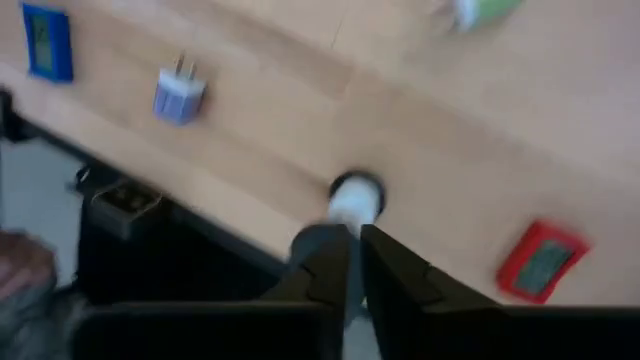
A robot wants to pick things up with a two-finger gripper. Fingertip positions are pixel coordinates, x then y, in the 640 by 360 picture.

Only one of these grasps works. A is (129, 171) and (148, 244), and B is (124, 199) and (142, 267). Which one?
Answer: A

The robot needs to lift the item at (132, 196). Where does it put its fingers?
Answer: [[104, 185], [165, 228]]

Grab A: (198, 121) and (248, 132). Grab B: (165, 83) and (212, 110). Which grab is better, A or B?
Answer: B

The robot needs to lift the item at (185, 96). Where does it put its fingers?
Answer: [[179, 128], [194, 59]]

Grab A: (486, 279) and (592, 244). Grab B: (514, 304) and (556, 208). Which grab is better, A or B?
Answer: B

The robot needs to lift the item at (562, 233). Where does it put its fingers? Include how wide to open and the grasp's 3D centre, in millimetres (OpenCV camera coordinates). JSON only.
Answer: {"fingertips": [[498, 246], [571, 281]], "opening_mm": 58, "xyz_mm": [162, 62, 244]}

